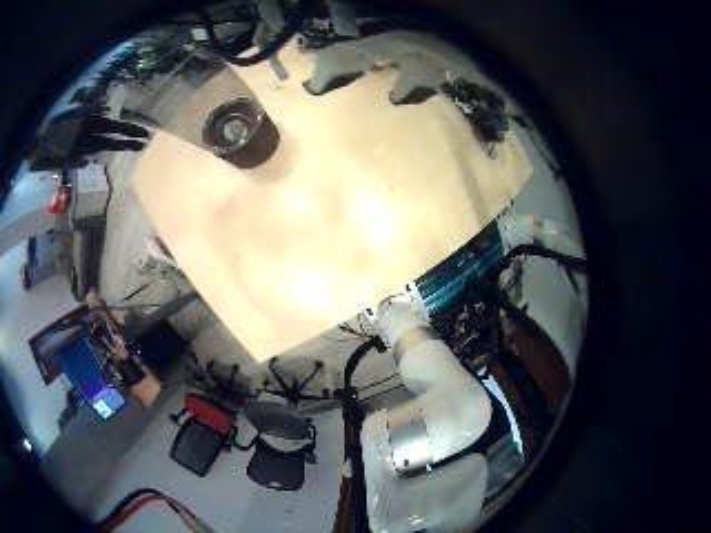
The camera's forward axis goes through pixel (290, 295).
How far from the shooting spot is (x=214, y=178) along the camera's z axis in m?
0.298

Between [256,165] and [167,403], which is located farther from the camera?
[167,403]

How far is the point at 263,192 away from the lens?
0.955 ft

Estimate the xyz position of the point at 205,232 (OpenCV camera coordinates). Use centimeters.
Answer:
(-19.7, -14.9, 34.8)

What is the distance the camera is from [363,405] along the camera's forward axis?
1.398 metres

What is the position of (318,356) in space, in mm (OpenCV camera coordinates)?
(240, 510, 1326)

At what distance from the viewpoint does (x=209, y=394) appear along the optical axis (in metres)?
1.754

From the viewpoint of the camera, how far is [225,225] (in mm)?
332

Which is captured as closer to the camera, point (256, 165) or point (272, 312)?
point (256, 165)

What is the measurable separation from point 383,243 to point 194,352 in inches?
80.09

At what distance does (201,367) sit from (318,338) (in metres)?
1.463

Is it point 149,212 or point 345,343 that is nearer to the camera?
point 149,212

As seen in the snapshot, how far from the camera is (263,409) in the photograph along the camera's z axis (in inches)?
36.32

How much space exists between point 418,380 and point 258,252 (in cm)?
36.0

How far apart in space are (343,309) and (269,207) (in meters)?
0.258

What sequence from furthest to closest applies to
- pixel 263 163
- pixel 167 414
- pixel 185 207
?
pixel 167 414 > pixel 185 207 > pixel 263 163

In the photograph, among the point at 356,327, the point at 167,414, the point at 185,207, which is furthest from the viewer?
the point at 167,414

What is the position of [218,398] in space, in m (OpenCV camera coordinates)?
(-0.873, 1.269, 1.735)

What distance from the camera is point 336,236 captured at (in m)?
0.294

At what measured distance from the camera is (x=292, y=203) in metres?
0.289

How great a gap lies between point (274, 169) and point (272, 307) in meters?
0.292

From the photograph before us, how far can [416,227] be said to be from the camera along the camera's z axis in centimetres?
25.0

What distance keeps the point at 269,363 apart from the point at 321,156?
1.426m
